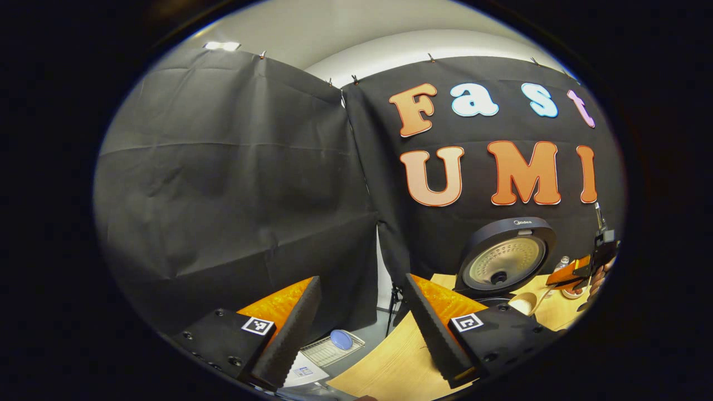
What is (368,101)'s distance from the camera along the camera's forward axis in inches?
39.77

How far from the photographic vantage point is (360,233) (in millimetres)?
949

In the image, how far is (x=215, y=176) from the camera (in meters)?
0.372

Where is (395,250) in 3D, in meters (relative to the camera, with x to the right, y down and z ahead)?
(0.241, 0.362, 1.103)

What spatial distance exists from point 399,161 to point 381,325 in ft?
5.043

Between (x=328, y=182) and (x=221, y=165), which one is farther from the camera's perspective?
(x=328, y=182)

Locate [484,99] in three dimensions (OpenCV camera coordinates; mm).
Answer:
(600, -548, 549)

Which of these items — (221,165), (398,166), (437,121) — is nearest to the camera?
(221,165)

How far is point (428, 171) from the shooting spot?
0.833m

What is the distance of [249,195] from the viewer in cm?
47.2

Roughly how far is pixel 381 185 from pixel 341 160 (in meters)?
0.301

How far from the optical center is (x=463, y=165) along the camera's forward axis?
27.15 inches

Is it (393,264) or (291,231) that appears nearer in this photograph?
(291,231)

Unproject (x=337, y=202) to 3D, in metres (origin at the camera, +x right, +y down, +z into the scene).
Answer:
(-0.100, 0.005, 0.850)

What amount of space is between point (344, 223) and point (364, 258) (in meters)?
0.319

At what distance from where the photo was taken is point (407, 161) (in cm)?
90.4

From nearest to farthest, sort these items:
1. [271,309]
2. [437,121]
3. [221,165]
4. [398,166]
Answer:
[271,309] → [221,165] → [437,121] → [398,166]

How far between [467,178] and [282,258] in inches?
32.76

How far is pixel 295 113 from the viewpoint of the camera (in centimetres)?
67.3

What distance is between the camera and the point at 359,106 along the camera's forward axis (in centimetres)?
106.1

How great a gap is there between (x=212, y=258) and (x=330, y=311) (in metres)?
0.775

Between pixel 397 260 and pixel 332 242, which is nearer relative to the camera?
pixel 332 242

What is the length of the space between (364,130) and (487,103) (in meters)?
0.765
